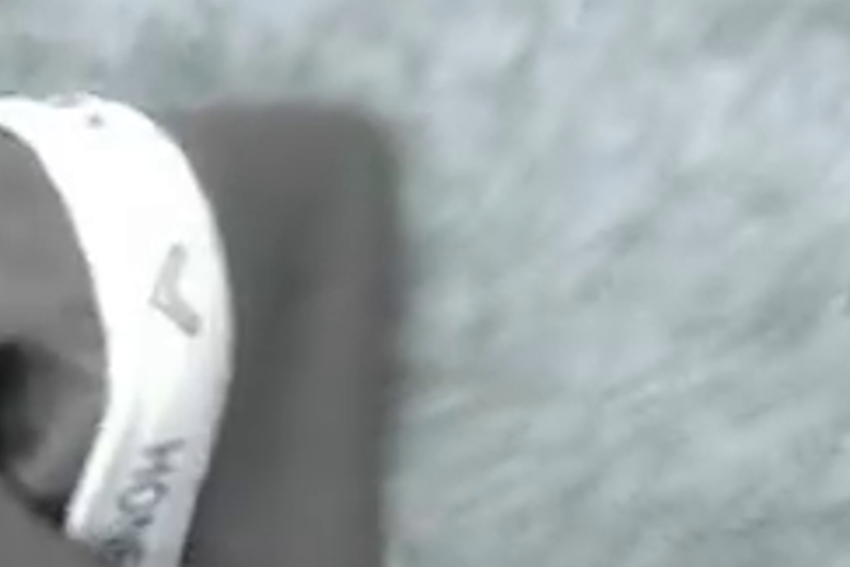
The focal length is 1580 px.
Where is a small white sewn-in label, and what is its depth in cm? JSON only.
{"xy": [131, 194], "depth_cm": 10.9}
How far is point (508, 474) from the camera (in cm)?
12.0
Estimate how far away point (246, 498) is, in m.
0.119
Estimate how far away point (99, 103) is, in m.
0.113
